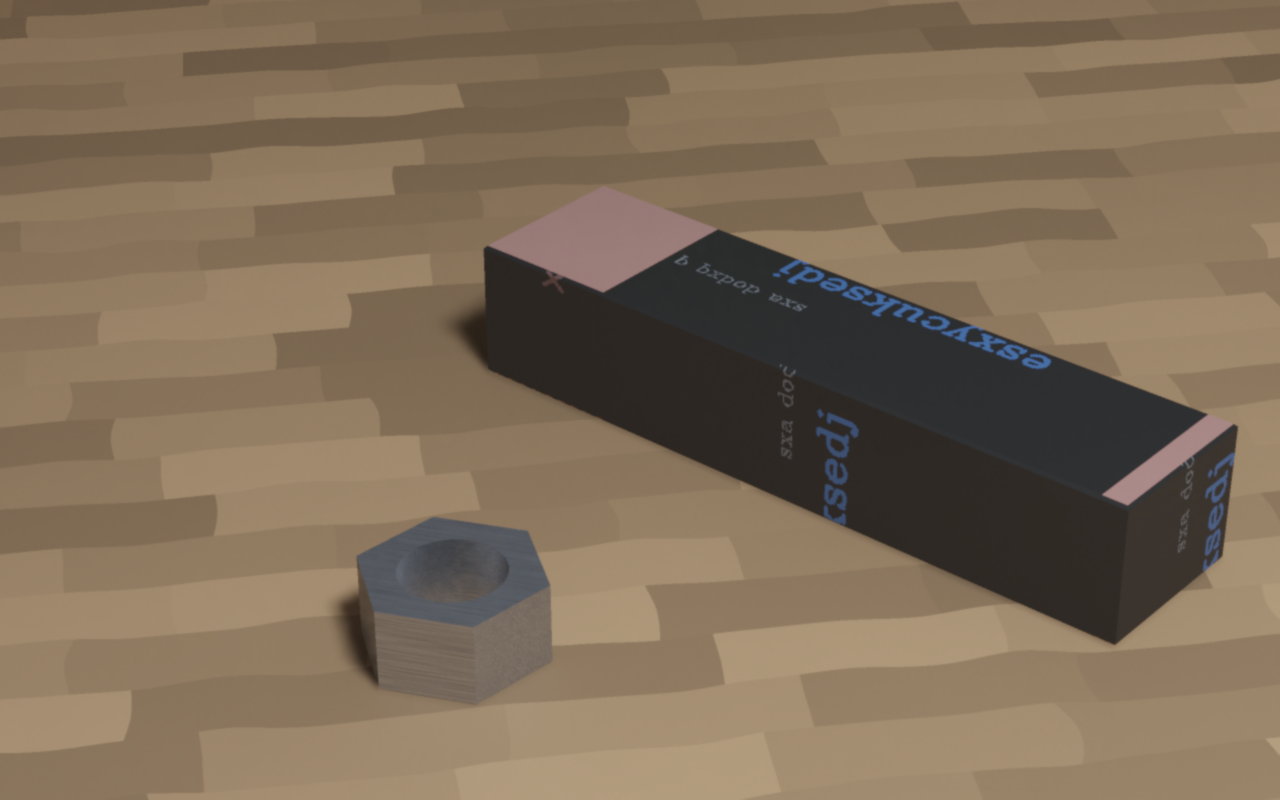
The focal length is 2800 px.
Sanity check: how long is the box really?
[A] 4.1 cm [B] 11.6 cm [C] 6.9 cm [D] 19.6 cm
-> [D]
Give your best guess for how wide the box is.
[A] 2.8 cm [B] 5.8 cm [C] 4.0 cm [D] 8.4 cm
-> [B]
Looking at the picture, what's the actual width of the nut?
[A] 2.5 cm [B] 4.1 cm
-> [B]
